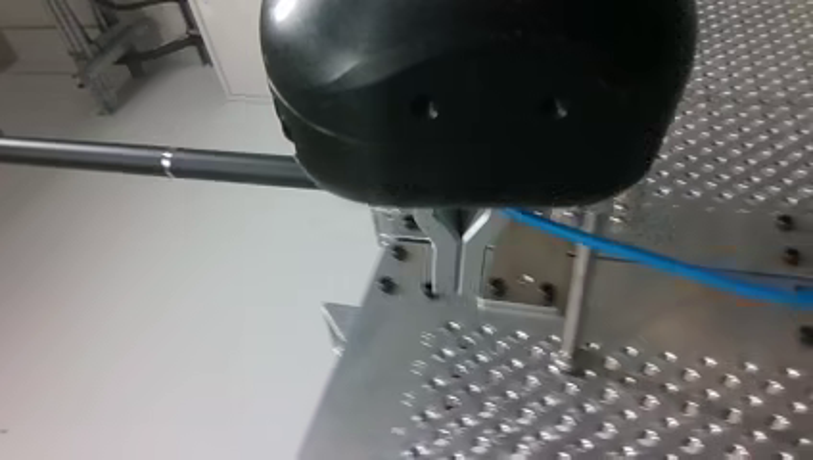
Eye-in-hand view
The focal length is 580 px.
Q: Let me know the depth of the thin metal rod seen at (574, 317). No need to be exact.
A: Roughly 29 centimetres from the viewpoint.
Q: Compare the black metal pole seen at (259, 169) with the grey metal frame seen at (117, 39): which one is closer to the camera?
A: Closer: the black metal pole
